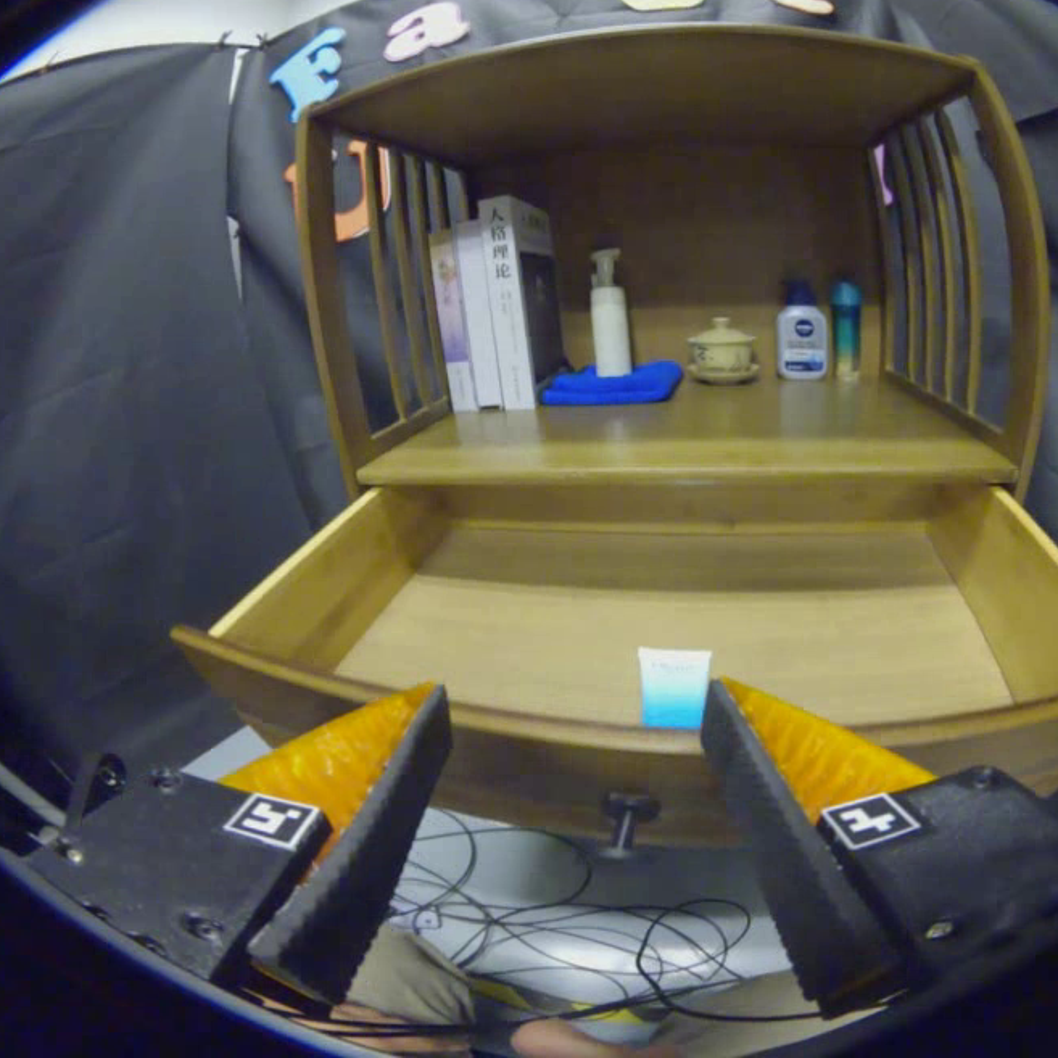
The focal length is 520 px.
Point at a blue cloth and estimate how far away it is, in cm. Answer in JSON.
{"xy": [646, 384], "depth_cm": 54.0}
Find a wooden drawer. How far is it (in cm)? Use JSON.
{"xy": [883, 596], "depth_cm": 34.9}
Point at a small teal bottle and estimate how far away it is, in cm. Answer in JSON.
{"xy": [847, 298], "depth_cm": 53.5}
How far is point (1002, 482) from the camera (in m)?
0.292
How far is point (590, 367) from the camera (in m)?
0.658
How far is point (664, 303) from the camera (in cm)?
61.9
